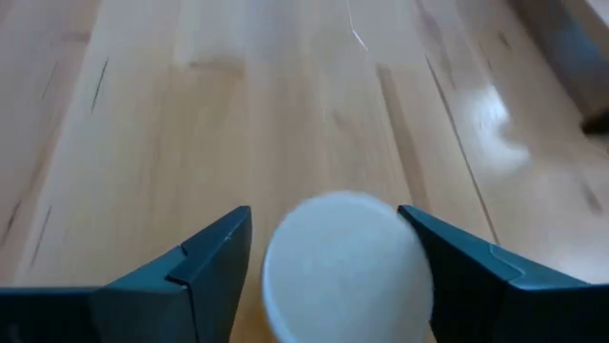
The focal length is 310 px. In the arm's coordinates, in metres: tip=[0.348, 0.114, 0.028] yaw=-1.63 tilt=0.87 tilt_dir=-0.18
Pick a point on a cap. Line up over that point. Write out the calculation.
Cap: at (343, 262)
Where the gripper would land: (333, 225)
Error right in the picture ≈ -0.005 m, after correcting for the viewing angle (in raw pixels, the point is right of the landing spot)
Error up in the picture ≈ -0.018 m
Picture right, in the arm's axes = (cos(yaw), sin(yaw)) = (cos(-1.63), sin(-1.63)) = (-0.059, -0.998)
Picture up, in the arm's axes = (-sin(yaw), cos(yaw)) = (0.998, -0.059)
Move = error right × picture right + error up × picture up = -0.005 × (-0.059, -0.998) + (-0.018) × (0.998, -0.059) = (-0.018, 0.006) m
New position = tip + move = (0.348, 0.114) + (-0.018, 0.006) = (0.330, 0.120) m
Length of the move = √((-0.018)² + 0.006²) = 0.019 m
Lined up before the move (within 0.02 m)? 0.019 < 0.02, so yes
